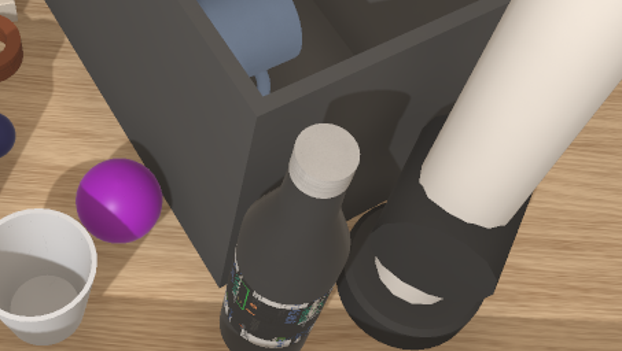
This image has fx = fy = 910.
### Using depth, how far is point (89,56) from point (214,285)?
Around 19.0 centimeters

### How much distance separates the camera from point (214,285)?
Around 61.7 centimeters

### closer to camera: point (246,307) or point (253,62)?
Point (246,307)

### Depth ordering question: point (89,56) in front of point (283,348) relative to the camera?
No

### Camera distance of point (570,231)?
Around 68.4 centimeters

